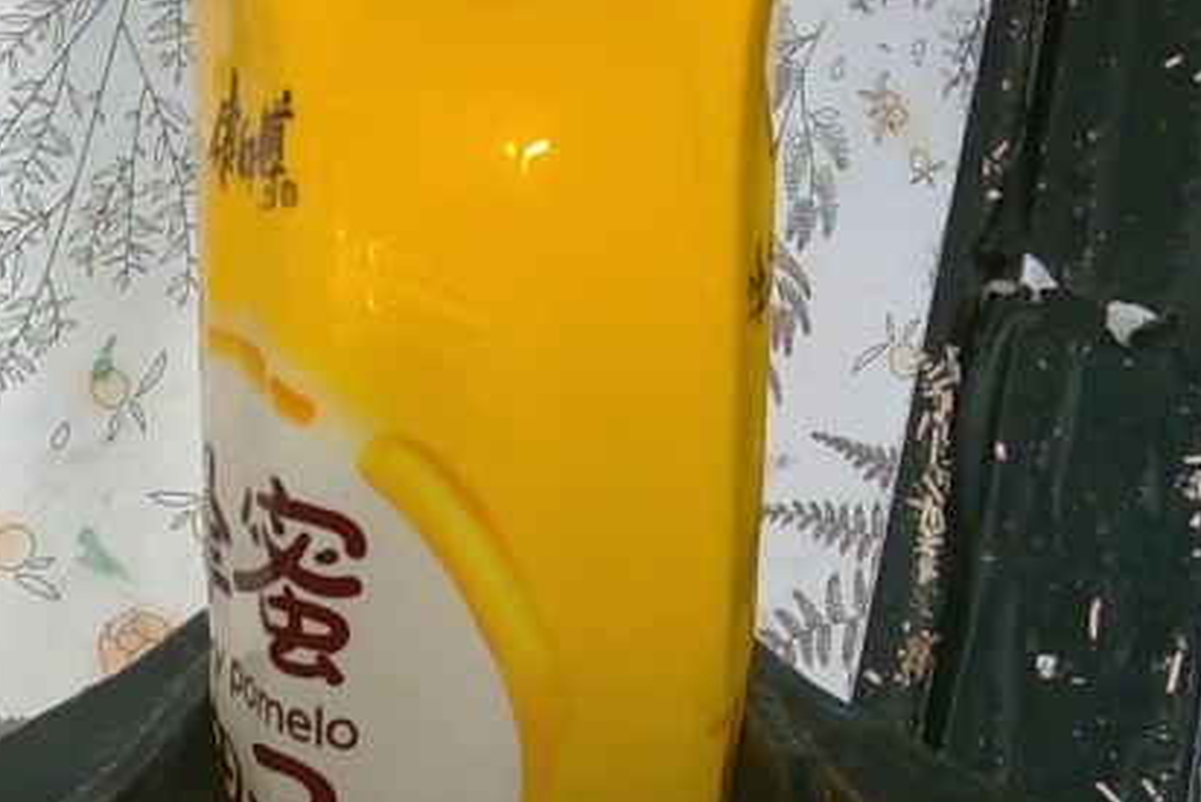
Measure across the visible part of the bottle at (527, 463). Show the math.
Actual span ≈ 4.3 cm
Opposite edges: (208, 463), (759, 463)
Span in the image = 759 - 208 = 551 px
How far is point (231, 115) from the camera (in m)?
0.079
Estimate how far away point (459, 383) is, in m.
0.077
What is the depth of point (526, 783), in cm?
8.6
